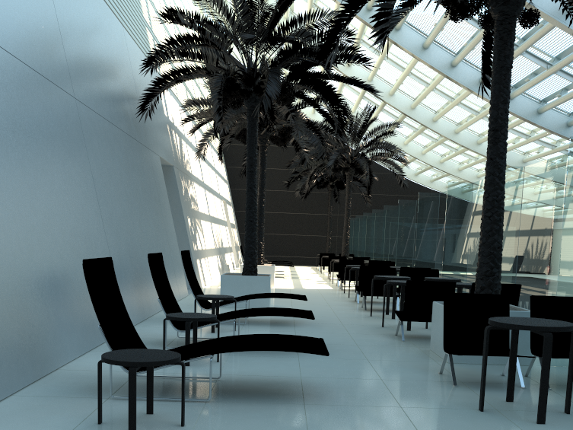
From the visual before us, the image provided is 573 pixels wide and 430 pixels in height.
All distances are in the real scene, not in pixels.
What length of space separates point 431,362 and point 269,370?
80.4 inches

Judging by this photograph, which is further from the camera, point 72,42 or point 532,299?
point 72,42

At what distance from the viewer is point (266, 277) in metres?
13.3

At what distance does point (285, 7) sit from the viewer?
13.7 metres

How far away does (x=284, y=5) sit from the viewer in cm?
1383

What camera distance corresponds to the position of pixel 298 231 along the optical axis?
127 feet

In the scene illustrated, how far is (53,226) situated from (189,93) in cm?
1947

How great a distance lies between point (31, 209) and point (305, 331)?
461cm

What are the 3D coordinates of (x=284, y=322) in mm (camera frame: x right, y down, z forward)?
(-28, 1804, 11104)

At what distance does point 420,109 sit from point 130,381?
75.9 ft

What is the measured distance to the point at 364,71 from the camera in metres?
26.1

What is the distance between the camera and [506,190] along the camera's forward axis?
10.5m

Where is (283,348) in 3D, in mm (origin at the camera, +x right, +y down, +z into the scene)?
(-27, 1110, 5443)

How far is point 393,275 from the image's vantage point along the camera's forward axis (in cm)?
1286

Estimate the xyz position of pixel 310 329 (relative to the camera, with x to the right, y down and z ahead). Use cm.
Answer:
(37, 179, 1032)

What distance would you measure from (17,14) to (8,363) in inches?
170

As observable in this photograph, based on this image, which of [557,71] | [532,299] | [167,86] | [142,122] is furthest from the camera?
[557,71]

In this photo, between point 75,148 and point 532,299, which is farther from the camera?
point 75,148

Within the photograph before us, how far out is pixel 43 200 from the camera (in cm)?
735

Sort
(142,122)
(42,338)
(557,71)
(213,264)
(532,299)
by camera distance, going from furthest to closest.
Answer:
(213,264)
(557,71)
(142,122)
(532,299)
(42,338)

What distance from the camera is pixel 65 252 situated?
763 centimetres

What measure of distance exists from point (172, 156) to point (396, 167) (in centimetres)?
1194
